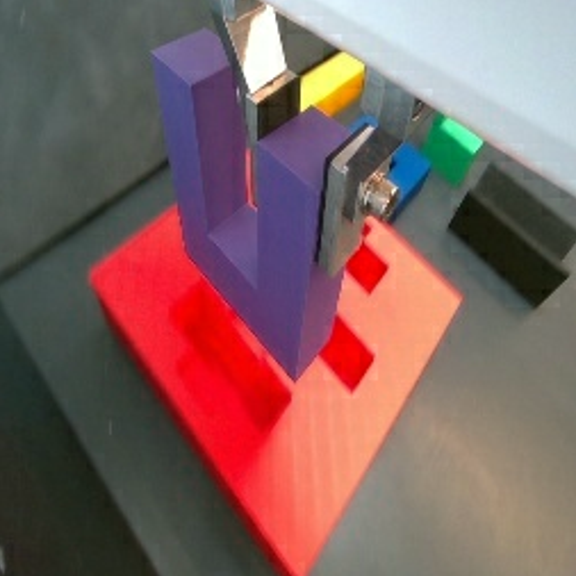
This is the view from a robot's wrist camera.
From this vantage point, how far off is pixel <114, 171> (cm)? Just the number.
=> 37.5
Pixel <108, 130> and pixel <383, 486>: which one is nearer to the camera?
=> pixel <383, 486>
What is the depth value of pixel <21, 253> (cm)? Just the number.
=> 32.7
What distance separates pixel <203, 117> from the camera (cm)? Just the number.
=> 16.0
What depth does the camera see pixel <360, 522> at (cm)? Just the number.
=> 28.1
